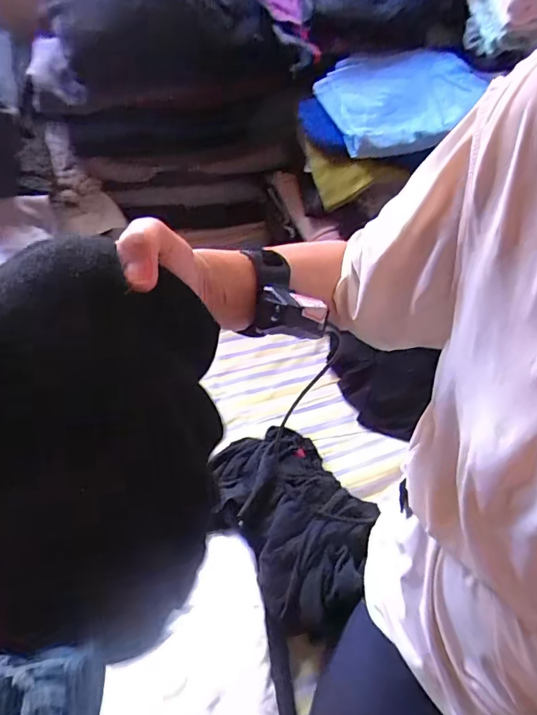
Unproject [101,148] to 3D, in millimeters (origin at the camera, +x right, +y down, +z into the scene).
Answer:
(-363, -455, 1029)

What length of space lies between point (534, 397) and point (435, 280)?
10.6 cm

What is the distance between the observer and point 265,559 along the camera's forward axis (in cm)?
56.7

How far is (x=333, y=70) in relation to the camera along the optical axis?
0.891 metres

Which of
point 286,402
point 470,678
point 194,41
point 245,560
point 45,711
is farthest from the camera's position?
point 194,41

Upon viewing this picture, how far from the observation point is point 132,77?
35.06 inches

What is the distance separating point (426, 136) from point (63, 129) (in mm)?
695

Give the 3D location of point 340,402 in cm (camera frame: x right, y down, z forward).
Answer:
(11.9, 7.5, 78.5)

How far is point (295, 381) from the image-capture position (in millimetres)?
816

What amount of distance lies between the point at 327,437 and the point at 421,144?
533 millimetres

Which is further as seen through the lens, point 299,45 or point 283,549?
point 299,45

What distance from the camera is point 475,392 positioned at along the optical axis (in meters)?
0.337

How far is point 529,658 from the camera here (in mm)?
368

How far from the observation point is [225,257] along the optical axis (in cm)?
37.8

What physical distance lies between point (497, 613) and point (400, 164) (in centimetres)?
71.5

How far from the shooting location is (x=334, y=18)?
3.056 feet

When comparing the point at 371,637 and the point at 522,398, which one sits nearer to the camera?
the point at 522,398

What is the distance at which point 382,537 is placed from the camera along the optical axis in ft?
1.740

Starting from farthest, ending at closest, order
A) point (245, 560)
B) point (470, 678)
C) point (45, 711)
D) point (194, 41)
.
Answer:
point (194, 41) → point (245, 560) → point (45, 711) → point (470, 678)

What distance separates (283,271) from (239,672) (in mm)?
439

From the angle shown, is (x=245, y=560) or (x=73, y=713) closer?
(x=73, y=713)

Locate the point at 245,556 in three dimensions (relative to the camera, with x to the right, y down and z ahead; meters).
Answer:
(-0.031, 0.260, 0.618)

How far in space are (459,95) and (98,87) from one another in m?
0.653
